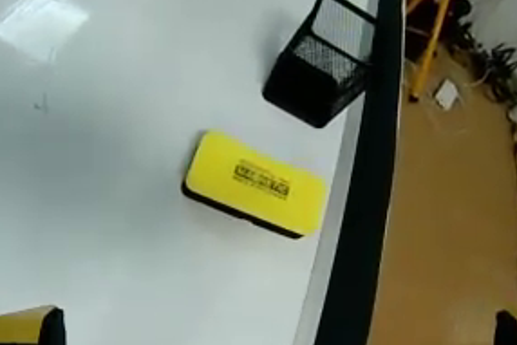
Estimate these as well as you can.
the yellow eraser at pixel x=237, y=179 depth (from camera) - 288 millimetres.
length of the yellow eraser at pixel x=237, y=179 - 110 millimetres.
